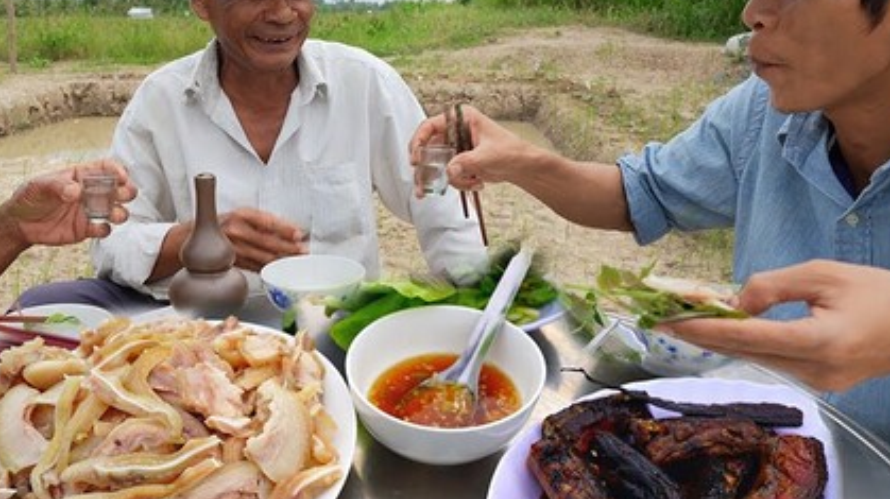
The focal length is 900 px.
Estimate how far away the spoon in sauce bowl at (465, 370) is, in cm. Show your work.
Edges: (534, 253), (406, 420)
Real size: about 17.0 cm
Apparent size = sqrt((534 - 406)^2 + (420 - 253)^2) = 210 px
Depth = focal length * real size / apparent size = 900 * 17.0 / 210 = 72.9 cm
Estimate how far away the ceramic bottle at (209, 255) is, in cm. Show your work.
Edges: (214, 176), (183, 312)
Real size: about 13.4 cm
Apparent size = sqrt((214 - 183)^2 + (312 - 176)^2) = 139 px
Depth = focal length * real size / apparent size = 900 * 13.4 / 139 = 86.8 cm
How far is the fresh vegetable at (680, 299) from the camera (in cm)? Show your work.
Edges: (594, 288), (746, 316)
Real size: about 10.6 cm
Apparent size = sqrt((746 - 594)^2 + (316 - 288)^2) = 155 px
Depth = focal length * real size / apparent size = 900 * 10.6 / 155 = 61.5 cm
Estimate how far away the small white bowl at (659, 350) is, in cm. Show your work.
Edges: (606, 318), (732, 362)
Real size: about 11.5 cm
Apparent size = sqrt((732 - 606)^2 + (362 - 318)^2) = 133 px
Depth = focal length * real size / apparent size = 900 * 11.5 / 133 = 77.8 cm
